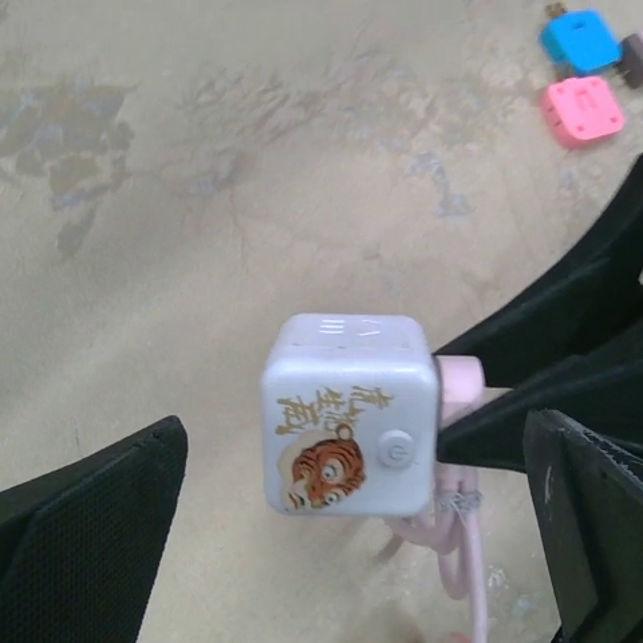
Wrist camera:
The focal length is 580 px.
Q1. In a left-right flipped copy of this image, is the gripper to the right or left of the pale pink block at column 580, row 107?
A1. right

Q2. Of the gripper's left or right sides in the wrist camera view, which one lacks the pale pink block at column 580, row 107?
A2. left

Q3. If the two objects were slid sideways until they lined up along the camera's line of sight, which would block the other from view, the white cube socket or the pale pink block at column 580, row 107?
A3. the white cube socket

Q4. If this scene were split into depth-ordered layers for compositing, would the layer for the white cube socket sit above the layer for the pale pink block at column 580, row 107?
A4. yes

Q5. In a top-to-bottom list of what's in the photo, would the pale pink block at column 580, row 107 be placed after the white cube socket?
A5. no

